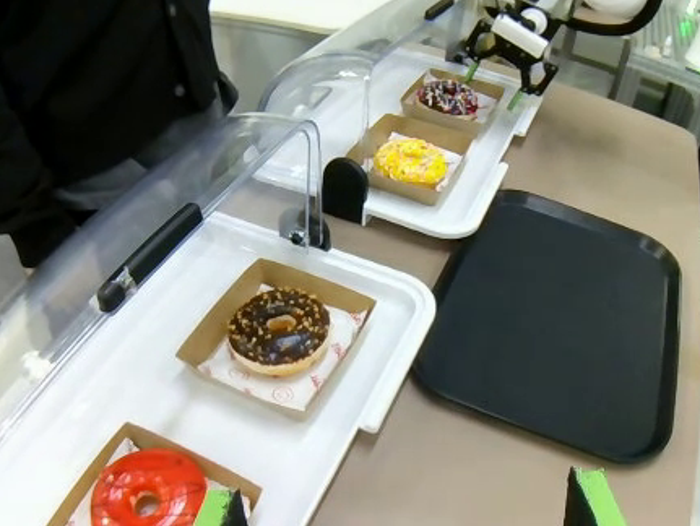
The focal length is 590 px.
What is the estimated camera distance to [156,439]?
438 mm

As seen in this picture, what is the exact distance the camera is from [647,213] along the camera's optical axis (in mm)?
743

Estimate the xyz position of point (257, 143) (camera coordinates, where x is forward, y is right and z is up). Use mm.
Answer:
(461, -74, 96)

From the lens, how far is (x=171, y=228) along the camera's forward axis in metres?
0.355

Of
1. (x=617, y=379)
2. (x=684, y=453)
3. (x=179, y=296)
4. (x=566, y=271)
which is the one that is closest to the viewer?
(x=684, y=453)

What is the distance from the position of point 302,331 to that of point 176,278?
17.0 cm

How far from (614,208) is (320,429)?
51.4 cm

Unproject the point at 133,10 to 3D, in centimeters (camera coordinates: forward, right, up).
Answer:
(59.4, -24.2, 28.7)

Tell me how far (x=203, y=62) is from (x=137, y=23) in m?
0.126

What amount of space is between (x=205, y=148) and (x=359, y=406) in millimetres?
252

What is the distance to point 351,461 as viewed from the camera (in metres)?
0.463

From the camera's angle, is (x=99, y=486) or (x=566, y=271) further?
(x=566, y=271)

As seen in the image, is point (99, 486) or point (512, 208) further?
point (512, 208)

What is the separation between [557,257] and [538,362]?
0.166m

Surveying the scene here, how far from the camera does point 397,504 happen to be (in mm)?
436

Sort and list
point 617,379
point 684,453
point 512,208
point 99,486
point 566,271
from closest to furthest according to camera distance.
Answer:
point 99,486 < point 684,453 < point 617,379 < point 566,271 < point 512,208

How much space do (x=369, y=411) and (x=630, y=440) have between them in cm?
24.7

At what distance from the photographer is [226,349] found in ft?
1.722

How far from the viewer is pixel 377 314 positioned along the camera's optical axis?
1.890 feet

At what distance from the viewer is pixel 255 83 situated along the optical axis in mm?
1255

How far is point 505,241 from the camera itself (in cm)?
68.0

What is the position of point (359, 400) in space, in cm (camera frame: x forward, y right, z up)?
(50.0, 0.8, -11.8)

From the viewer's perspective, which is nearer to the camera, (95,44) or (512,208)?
(95,44)
